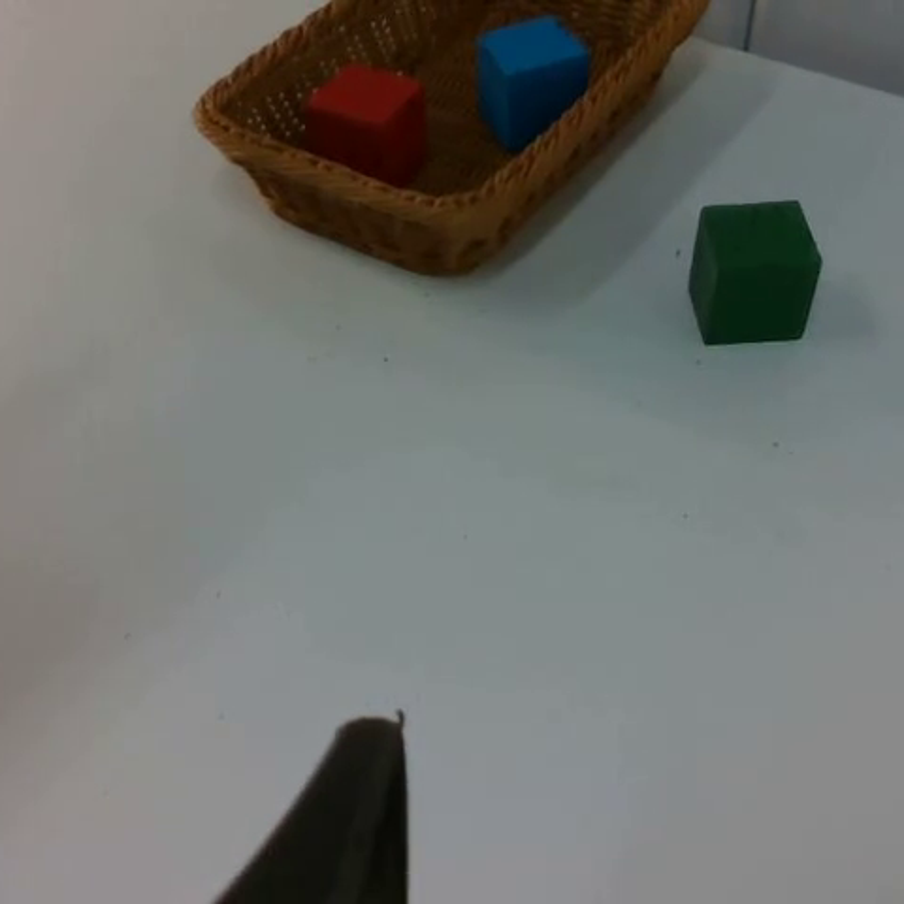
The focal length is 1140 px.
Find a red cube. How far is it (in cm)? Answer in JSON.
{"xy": [366, 117], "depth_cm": 61.6}
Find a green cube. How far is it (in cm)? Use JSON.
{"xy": [754, 272], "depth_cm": 54.2}
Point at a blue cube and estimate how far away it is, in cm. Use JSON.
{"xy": [533, 64], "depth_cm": 64.1}
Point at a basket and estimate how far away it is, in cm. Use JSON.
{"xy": [475, 193], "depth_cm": 55.8}
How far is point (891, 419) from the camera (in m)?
0.54
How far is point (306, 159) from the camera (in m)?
0.59
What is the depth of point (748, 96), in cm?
72.8
